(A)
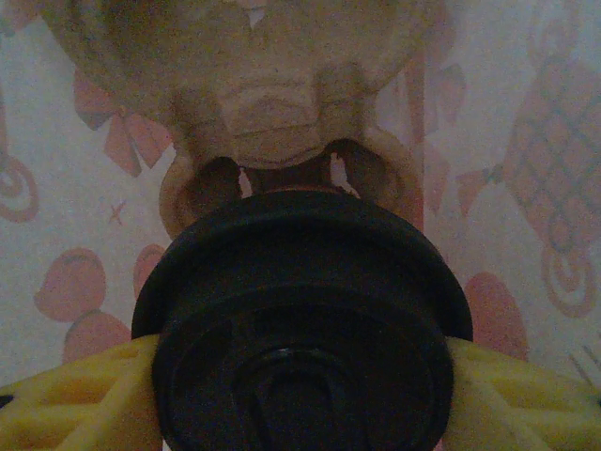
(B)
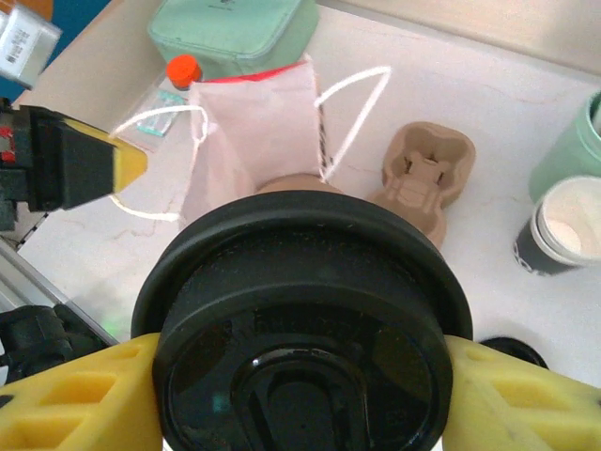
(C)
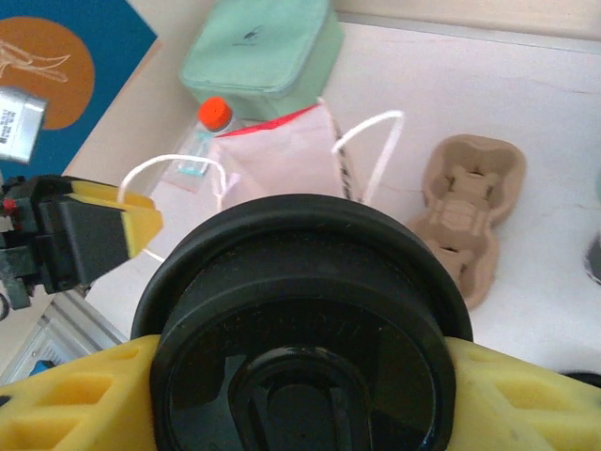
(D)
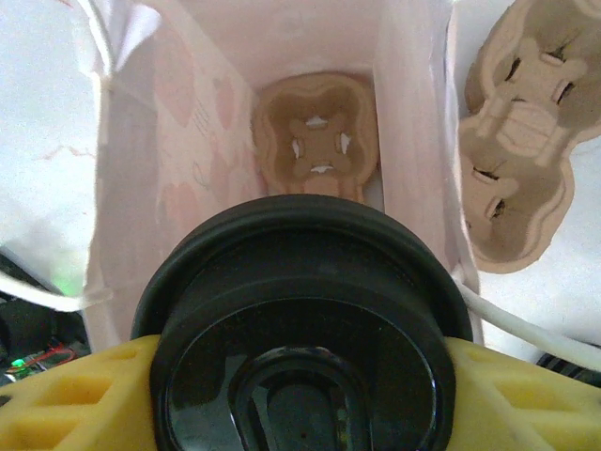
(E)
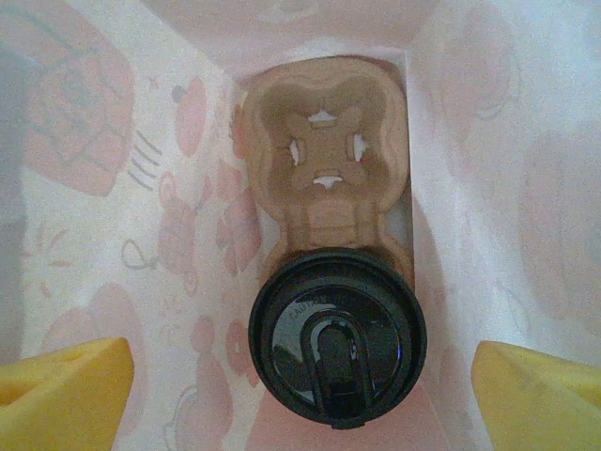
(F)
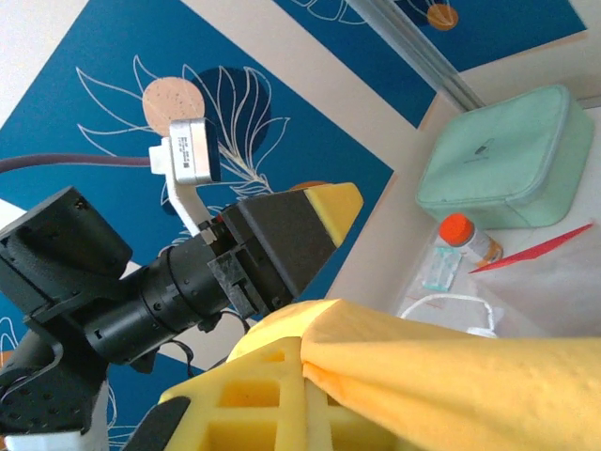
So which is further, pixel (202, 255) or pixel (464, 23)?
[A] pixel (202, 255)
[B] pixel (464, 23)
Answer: [B]
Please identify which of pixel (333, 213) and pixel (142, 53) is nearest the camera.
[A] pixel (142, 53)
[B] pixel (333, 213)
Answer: [B]
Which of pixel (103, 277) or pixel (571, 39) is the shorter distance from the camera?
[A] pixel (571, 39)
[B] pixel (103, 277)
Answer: [B]
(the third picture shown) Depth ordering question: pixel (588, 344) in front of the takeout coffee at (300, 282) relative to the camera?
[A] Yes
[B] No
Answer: [B]
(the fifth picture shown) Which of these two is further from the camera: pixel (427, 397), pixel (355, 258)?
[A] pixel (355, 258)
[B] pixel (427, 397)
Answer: [B]
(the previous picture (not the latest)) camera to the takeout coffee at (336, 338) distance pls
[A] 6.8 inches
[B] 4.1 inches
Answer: [A]
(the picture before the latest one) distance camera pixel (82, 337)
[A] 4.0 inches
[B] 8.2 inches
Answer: [A]
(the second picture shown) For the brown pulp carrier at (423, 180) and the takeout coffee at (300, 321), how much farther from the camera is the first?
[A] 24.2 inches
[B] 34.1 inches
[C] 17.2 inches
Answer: [C]
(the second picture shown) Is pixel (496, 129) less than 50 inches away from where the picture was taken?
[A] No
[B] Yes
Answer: [B]
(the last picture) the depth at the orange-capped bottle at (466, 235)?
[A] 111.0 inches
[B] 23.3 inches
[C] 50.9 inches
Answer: [B]
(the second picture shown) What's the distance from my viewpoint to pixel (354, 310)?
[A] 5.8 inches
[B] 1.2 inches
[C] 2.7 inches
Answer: [C]
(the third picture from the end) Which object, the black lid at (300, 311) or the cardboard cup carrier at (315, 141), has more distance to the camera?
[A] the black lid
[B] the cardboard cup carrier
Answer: [B]
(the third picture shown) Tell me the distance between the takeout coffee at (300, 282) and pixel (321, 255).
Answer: 0.3 inches
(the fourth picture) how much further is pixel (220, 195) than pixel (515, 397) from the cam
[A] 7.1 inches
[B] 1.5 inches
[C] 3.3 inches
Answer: [A]
